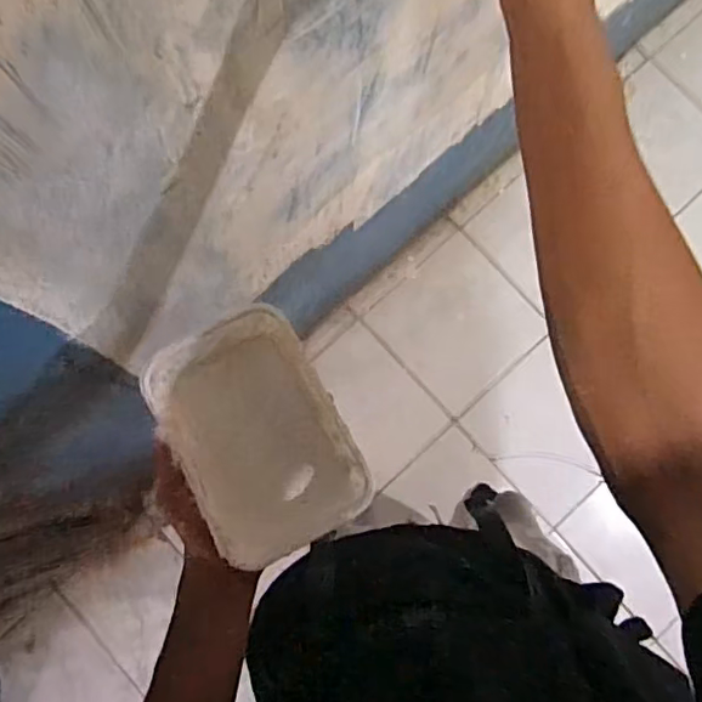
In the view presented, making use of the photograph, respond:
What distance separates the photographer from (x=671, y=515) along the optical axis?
33.0 centimetres

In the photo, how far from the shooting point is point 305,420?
55.1 cm

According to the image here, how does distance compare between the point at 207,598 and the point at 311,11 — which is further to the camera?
the point at 207,598

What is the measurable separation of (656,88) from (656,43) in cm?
10.2

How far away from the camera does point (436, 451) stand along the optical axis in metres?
1.520

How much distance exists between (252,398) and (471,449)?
1038 mm

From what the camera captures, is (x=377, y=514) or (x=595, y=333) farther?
(x=377, y=514)

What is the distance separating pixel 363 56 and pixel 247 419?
0.310 m

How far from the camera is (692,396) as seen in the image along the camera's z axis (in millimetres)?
318

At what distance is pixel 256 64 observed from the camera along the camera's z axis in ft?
1.529

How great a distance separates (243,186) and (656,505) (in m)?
0.419

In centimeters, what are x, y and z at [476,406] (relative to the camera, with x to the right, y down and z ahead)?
(27.4, 12.0, 151.5)

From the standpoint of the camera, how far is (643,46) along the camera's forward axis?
1647 mm

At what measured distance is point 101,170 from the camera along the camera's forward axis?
1.381 feet

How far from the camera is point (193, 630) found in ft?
1.682

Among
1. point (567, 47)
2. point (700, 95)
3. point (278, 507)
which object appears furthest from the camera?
point (700, 95)

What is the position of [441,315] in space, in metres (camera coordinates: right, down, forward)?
(0.197, -0.078, 1.517)

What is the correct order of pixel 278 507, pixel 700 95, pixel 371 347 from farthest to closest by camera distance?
pixel 700 95, pixel 371 347, pixel 278 507

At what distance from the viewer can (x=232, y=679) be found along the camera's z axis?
51.0cm

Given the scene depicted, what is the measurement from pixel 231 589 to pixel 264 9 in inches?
15.82

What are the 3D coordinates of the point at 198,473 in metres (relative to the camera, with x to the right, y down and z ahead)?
(-0.113, 0.090, 0.515)

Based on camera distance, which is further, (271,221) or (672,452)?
(271,221)

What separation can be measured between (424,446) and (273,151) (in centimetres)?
102.5
